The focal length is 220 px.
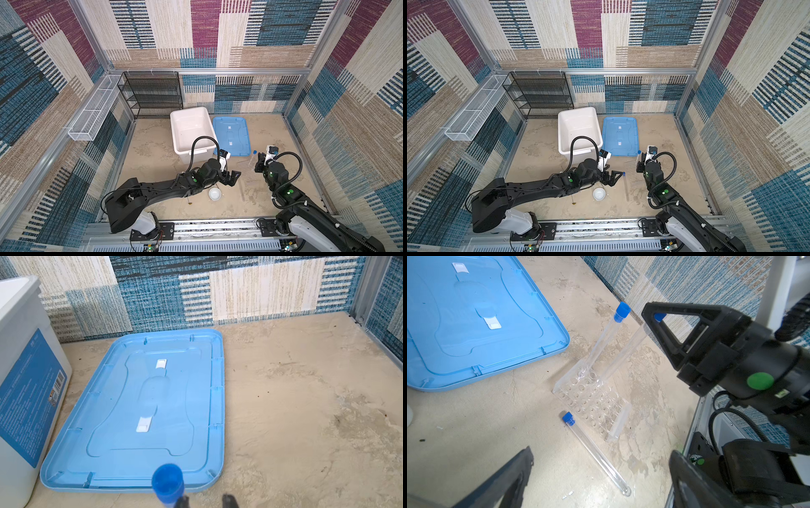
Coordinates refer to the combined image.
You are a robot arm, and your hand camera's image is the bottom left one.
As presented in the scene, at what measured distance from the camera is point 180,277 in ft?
1.692

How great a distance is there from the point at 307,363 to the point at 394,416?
14.8cm

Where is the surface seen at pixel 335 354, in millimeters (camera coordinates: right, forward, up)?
(251, 419, 48)

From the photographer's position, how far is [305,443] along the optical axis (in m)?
0.301

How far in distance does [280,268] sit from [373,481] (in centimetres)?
42.2

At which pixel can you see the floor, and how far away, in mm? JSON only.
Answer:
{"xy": [322, 429], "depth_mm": 312}

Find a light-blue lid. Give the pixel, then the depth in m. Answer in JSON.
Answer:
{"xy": [131, 411], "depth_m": 0.369}

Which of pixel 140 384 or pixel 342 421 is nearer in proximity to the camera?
pixel 342 421

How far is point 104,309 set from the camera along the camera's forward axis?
56.2cm

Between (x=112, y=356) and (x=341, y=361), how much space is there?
0.453 meters

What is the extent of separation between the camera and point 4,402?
0.889 ft

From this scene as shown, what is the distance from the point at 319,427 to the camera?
0.315 m

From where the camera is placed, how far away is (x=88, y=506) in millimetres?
279

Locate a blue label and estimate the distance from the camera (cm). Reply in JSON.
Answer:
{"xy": [26, 401], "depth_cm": 31.1}

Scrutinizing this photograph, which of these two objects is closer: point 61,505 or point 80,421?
point 61,505

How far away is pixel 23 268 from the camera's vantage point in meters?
0.507

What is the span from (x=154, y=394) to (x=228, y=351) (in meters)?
0.174

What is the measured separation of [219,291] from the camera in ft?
1.752

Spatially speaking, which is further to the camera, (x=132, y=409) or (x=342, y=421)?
(x=132, y=409)

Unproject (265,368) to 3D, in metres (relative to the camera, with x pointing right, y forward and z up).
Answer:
(0.117, 0.413, 0.023)
